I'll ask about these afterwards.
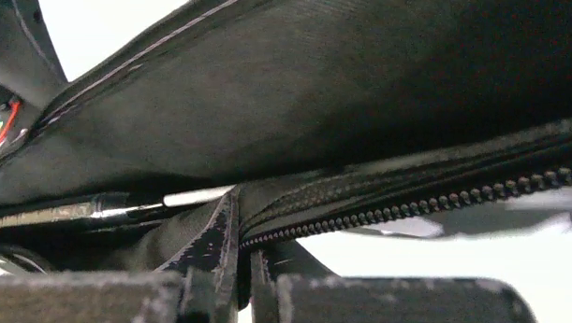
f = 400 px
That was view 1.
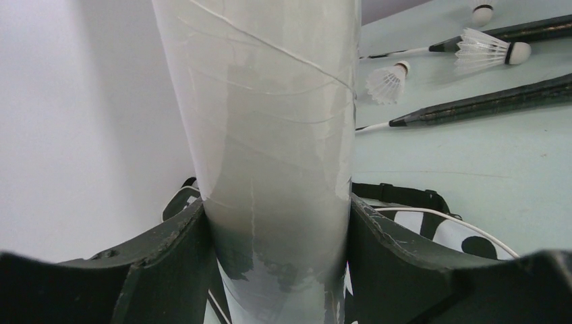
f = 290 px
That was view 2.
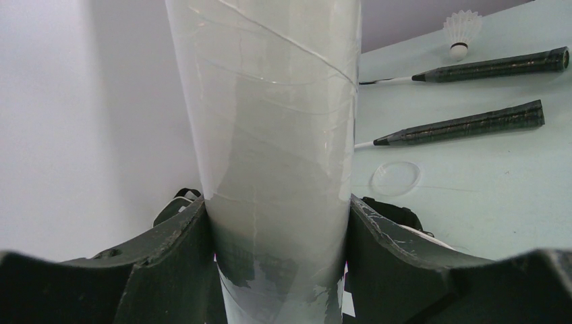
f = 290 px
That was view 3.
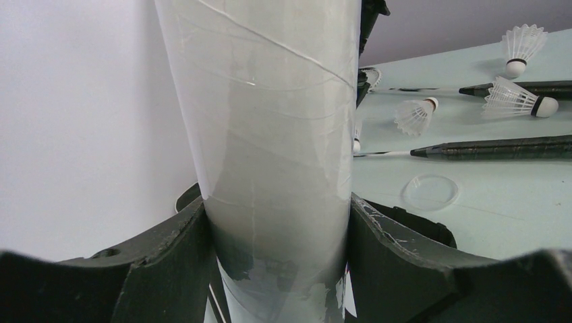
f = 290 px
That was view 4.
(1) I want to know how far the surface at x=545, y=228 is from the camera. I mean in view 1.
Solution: 0.238 metres
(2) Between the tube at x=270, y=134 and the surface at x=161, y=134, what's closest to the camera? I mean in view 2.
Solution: the tube at x=270, y=134
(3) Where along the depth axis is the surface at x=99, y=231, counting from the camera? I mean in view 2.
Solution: 0.590 metres
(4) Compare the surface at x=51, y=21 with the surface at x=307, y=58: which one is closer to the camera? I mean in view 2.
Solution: the surface at x=307, y=58
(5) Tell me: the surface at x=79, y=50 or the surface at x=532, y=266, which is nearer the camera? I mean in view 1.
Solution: the surface at x=532, y=266
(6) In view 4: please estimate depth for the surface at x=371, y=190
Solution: 0.446 metres
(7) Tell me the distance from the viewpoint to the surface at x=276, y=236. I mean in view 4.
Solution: 0.100 metres
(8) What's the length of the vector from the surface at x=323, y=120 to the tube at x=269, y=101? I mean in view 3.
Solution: 0.017 metres
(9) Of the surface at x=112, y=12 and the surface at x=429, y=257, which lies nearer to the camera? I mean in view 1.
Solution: the surface at x=429, y=257
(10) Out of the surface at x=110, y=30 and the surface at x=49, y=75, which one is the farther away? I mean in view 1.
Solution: the surface at x=110, y=30
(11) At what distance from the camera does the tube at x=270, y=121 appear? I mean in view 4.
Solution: 0.082 metres
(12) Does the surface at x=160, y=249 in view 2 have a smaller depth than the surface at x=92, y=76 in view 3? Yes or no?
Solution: yes
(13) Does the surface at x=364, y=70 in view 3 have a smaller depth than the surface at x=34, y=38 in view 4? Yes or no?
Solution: no
